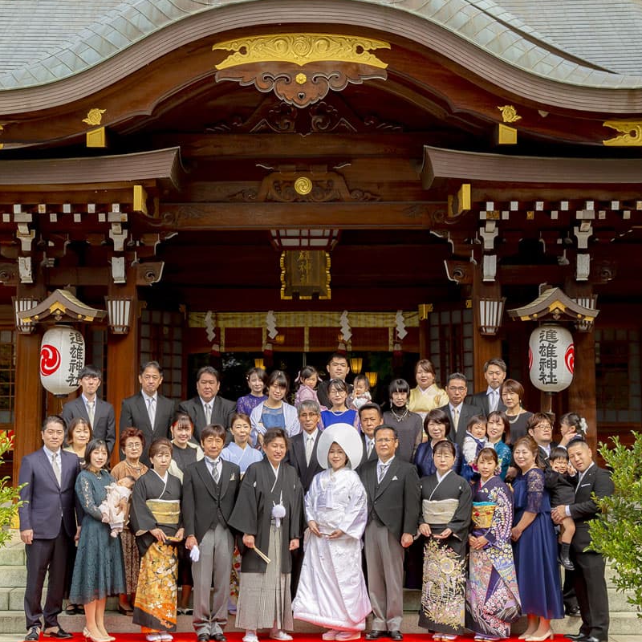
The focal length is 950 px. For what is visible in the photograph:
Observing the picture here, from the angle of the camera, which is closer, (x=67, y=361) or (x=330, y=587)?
(x=330, y=587)

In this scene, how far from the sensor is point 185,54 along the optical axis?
8398 millimetres

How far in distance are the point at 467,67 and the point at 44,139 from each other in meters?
3.91

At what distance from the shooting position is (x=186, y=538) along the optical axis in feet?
23.4

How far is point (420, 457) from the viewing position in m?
7.65

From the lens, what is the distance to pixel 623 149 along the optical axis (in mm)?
8895

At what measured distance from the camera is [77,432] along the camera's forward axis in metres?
7.34

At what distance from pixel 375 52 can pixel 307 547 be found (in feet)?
14.1

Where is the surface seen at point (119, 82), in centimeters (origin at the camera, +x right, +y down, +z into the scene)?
(-180, -213, 844)

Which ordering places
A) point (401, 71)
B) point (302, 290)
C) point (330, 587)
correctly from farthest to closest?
point (302, 290), point (401, 71), point (330, 587)

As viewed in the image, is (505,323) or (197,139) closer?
(197,139)

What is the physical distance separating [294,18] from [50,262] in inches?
135

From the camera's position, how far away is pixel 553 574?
7077mm

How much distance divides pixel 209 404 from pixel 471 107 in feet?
11.6

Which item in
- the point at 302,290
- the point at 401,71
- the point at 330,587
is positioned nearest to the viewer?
the point at 330,587

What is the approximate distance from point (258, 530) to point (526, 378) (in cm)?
501

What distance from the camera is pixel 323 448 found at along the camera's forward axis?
24.1 feet

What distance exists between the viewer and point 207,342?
11545mm

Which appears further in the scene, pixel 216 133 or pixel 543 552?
pixel 216 133

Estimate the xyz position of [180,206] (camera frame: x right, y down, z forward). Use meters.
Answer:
(-1.38, -1.12, 9.26)

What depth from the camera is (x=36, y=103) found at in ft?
27.8

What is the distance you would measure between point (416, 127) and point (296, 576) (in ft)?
14.8

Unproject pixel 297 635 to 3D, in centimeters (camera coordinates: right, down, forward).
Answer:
(-18, 242, 731)
